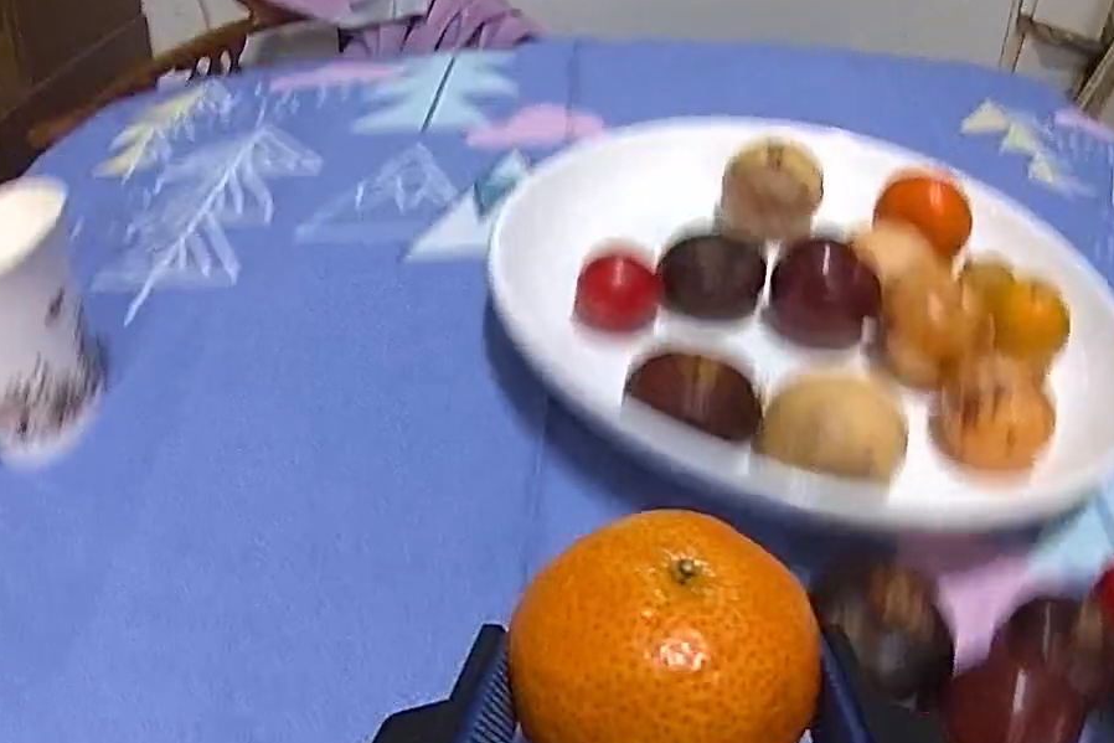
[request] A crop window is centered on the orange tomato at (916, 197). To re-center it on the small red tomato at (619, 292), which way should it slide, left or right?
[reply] left
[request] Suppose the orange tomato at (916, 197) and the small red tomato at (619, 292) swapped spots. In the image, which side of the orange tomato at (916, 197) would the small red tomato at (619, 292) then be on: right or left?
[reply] right
